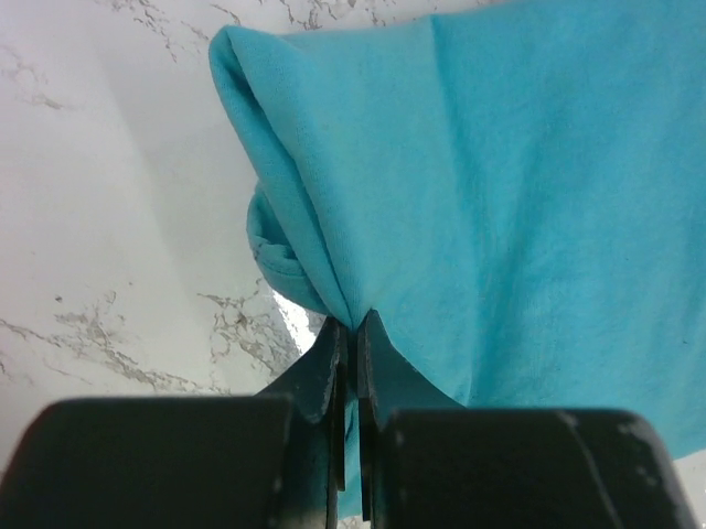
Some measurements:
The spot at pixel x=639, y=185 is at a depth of 19.2 centimetres.
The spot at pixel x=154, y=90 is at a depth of 19.2 centimetres.
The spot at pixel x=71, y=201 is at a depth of 20.1 centimetres.
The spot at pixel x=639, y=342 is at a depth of 20.2 centimetres.
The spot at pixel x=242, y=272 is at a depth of 21.0 centimetres.
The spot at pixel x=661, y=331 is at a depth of 20.3 centimetres.
